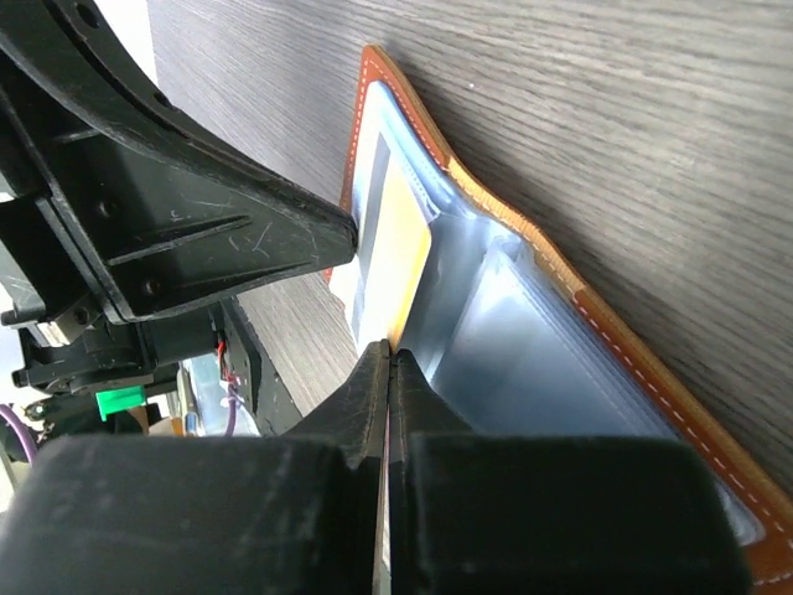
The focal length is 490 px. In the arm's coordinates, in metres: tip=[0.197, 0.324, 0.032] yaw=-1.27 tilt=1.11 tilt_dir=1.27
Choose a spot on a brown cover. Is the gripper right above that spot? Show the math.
Brown cover: at (770, 557)
Spot straight below the gripper: (435, 343)
Gap right in the picture: about 0.097 m
Gap up in the picture: about 0.001 m
Picture right, in the arm's axes = (cos(yaw), sin(yaw)) = (cos(-1.27), sin(-1.27)) = (0.296, -0.955)
Picture up, in the arm's axes = (-sin(yaw), cos(yaw)) = (0.955, 0.296)
Move = gap right * picture right + gap up * picture up = 0.097 * (0.296, -0.955) + 0.001 * (0.955, 0.296) = (0.030, -0.092) m
Goal = tip + move = (0.197, 0.324) + (0.030, -0.092) = (0.227, 0.232) m
Distance to move = sqrt(0.030^2 + (-0.092)^2) = 0.097 m
Lined up (within 0.02 m)? 0.097 >= 0.02, so no
